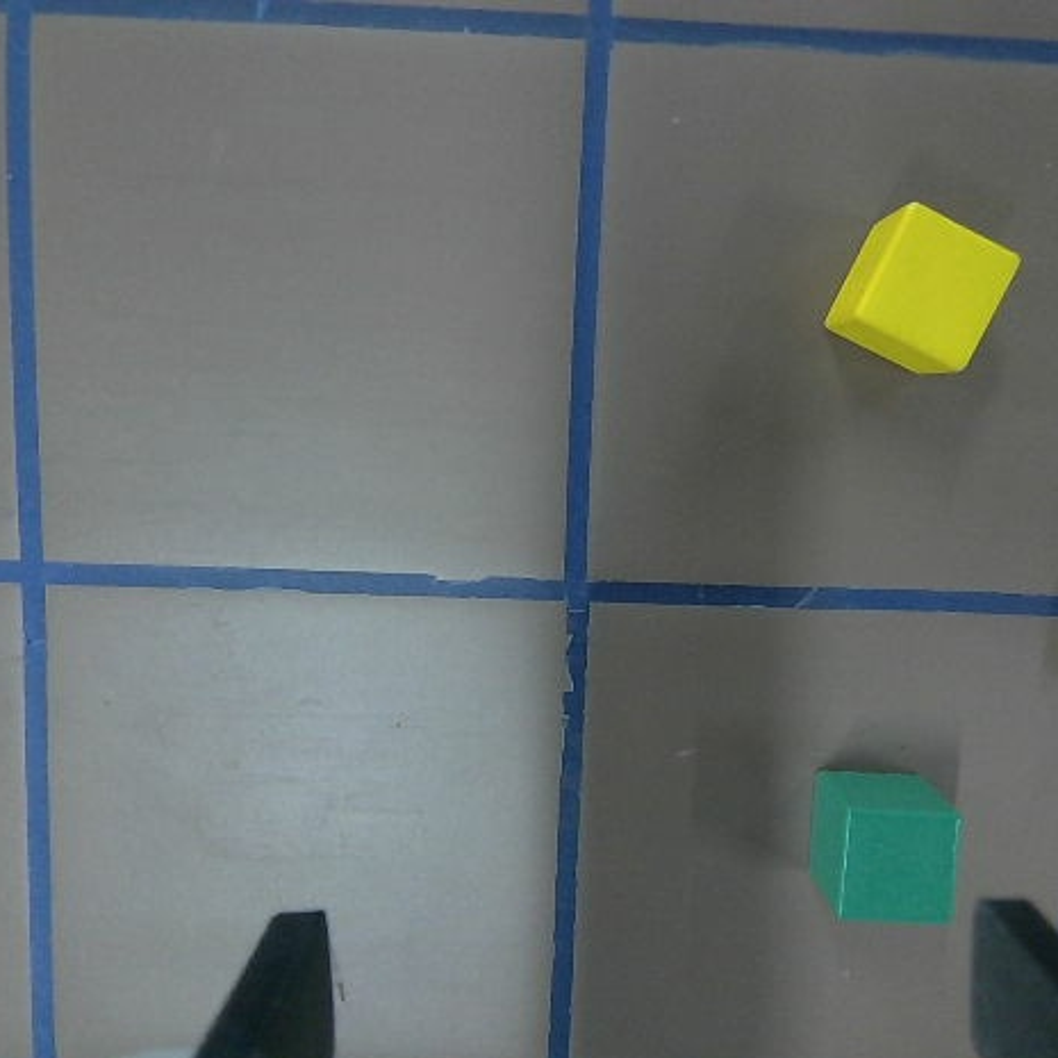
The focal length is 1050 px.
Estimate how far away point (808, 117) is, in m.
0.45
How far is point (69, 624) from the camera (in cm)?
46.9
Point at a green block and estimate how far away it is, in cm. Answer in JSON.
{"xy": [886, 831], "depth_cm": 43.9}
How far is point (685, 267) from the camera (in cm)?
45.5
